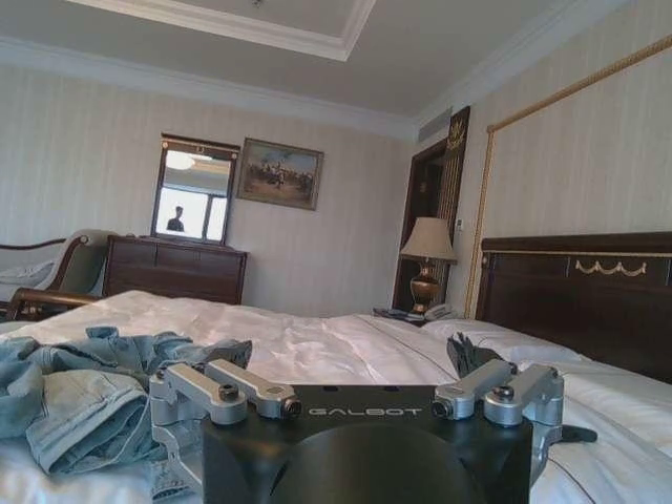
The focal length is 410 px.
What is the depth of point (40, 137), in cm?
376.0
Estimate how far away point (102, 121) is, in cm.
385.2
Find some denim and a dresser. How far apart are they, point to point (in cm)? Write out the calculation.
Denim: at (74, 396), depth ≈ 65.1 cm
Dresser: at (169, 268), depth ≈ 353.1 cm
Offset across the image ≈ 98.5 cm
Depth offset = 353.1 − 65.1 = 288.0 cm
Total distance = √(offset across the image² + depth offset²) = √(98.5² + 288.0²) = 304.4 cm
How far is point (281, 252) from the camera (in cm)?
418.5
